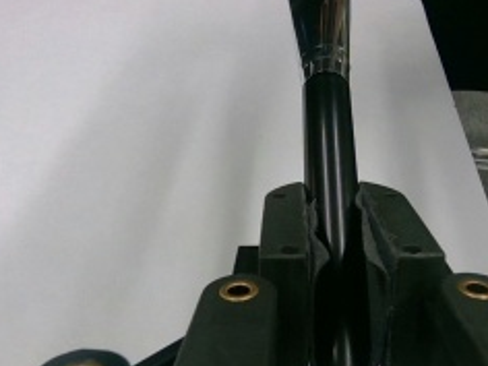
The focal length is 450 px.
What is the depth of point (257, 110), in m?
0.288
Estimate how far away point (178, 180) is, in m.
0.238
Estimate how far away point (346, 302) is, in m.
0.097
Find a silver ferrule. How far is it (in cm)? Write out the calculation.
Position in the image: (325, 23)
Endpoints: (296, 35), (348, 35)
Apparent span = 348 - 296 = 52 px
True span ≈ 1.5 cm
Depth = focal length · true span / apparent span = 450 · 1.5 / 52 = 13.0 cm
